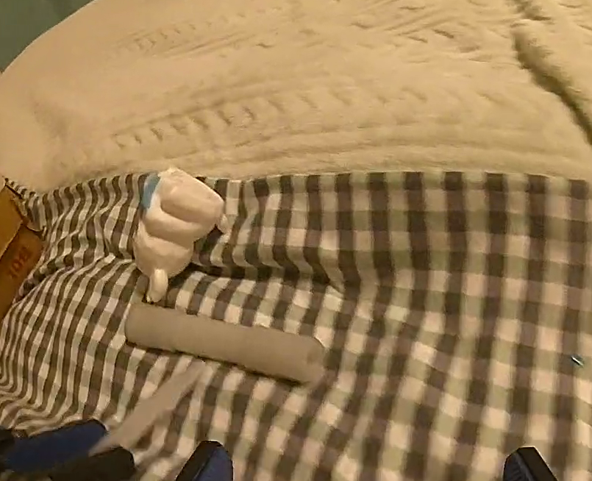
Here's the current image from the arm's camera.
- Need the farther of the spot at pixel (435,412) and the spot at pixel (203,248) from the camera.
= spot at pixel (203,248)
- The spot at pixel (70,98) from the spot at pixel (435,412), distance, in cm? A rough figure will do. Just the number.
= 55
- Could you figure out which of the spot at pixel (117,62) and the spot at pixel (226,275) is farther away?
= spot at pixel (117,62)
